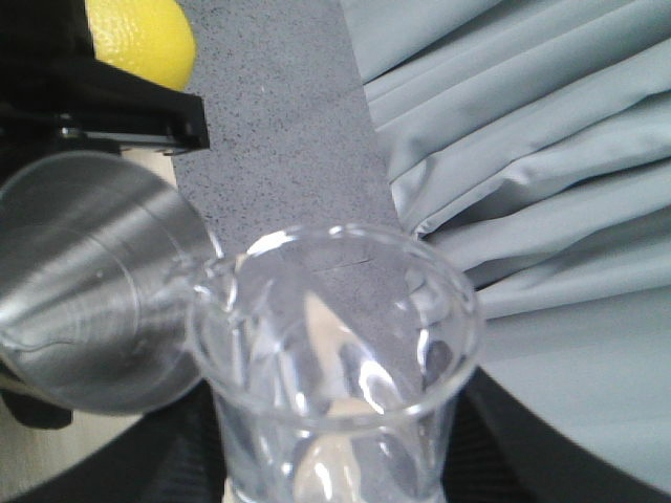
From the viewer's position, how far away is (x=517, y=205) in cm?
50.7

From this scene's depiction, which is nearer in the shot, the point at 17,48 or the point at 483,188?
the point at 17,48

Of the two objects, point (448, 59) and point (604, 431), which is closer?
point (604, 431)

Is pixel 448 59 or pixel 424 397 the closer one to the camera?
pixel 424 397

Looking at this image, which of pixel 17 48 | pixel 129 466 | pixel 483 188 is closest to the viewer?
pixel 129 466

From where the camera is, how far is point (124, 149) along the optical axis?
0.542ft

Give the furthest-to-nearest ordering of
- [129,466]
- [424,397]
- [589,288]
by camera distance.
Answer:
[589,288] > [424,397] > [129,466]

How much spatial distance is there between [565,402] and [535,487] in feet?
1.68

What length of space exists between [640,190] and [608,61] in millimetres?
124

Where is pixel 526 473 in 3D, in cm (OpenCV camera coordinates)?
(2.4, 3.0, 6.7)

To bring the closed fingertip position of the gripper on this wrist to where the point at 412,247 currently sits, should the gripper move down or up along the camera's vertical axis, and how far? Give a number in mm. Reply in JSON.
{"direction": "up", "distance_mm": 30}

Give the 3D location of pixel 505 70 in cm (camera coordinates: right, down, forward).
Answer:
(16.0, -16.3, 49.7)

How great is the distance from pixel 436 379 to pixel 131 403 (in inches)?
2.28

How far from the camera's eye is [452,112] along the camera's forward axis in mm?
533

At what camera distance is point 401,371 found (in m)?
0.11

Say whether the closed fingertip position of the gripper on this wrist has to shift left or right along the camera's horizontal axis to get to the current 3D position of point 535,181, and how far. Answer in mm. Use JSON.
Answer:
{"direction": "right", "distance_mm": 181}

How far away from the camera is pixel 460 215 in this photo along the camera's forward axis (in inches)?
21.18

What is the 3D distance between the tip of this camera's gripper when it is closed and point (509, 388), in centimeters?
48.5

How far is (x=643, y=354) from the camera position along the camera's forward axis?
1.616 feet

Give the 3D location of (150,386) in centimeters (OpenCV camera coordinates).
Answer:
(-3.5, 2.7, 9.6)

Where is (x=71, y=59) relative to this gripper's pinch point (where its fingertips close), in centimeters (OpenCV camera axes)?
(-6.5, -7.6, 0.8)

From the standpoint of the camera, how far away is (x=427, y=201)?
1.822 ft

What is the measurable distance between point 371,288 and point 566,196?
1.418ft

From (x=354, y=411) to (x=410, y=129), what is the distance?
0.48m

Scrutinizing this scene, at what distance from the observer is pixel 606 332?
1.682 feet

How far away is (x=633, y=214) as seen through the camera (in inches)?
17.41

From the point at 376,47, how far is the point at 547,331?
0.36 metres
